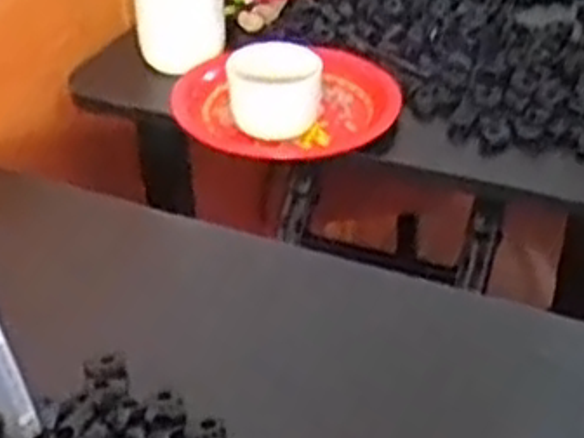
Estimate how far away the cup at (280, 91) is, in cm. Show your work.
Edges: (274, 41), (274, 142)
Real span ≈ 7.4 cm
Span in the image = 142 − 41 = 101 px
Focal length ≈ 1040 px
Depth = focal length × real span / span in the image = 1040 × 7.4 / 101 = 76.2 cm
